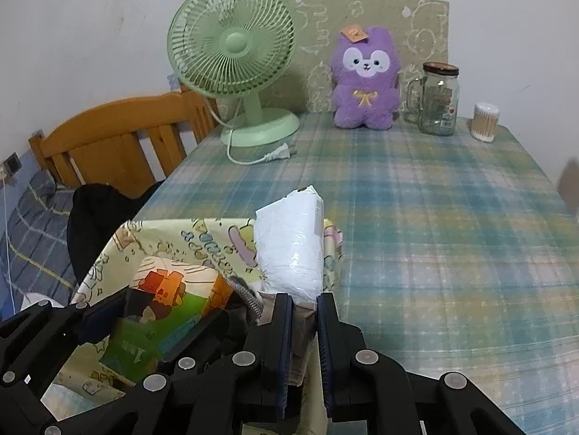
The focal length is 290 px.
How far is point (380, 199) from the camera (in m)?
0.369
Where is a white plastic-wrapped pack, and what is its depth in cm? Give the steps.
Pixel: (287, 227)
Opposite edges: (255, 244), (322, 244)
Span in pixels = 322 - 255 = 67 px
Physical span: about 3.3 cm
Distance from the camera = focal length * physical span / span in pixels = 290 * 3.3 / 67 = 14.3 cm
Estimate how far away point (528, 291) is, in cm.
23.2
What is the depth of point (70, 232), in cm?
63.5
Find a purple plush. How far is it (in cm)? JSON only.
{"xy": [365, 97], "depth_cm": 49.1}
